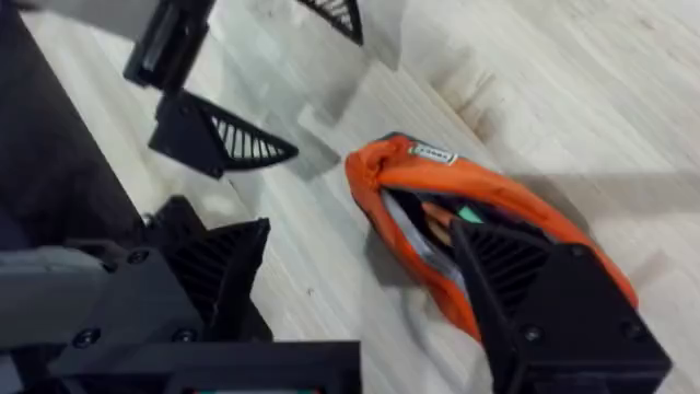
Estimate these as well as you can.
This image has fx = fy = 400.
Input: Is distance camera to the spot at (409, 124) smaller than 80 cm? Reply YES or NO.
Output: YES.
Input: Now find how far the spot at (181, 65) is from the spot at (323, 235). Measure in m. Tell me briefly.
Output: As the crow flies, the spot at (323, 235) to the spot at (181, 65) is 0.209 m.
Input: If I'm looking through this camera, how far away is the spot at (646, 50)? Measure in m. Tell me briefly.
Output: Seen from the camera, the spot at (646, 50) lies at a depth of 0.303 m.
